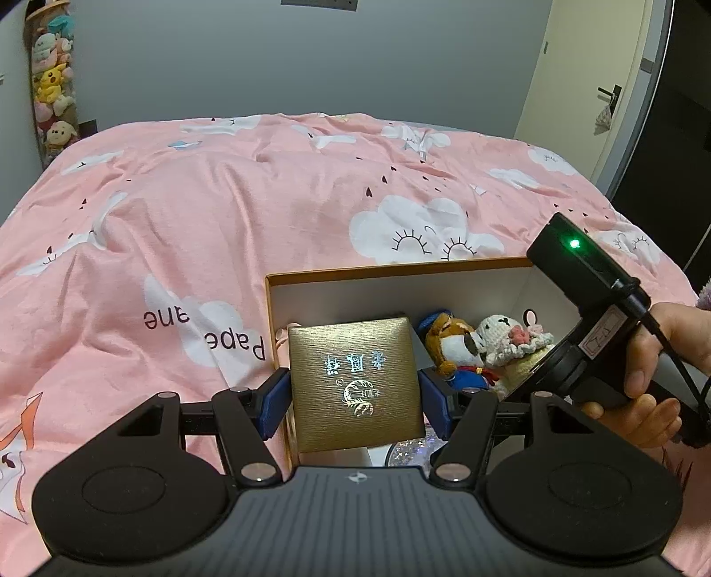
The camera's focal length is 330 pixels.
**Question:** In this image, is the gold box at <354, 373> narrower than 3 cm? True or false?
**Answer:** false

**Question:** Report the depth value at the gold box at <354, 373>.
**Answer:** 13.8 cm

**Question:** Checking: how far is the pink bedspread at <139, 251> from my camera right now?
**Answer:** 28.3 cm

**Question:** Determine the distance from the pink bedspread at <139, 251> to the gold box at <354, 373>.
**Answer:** 27.6 cm

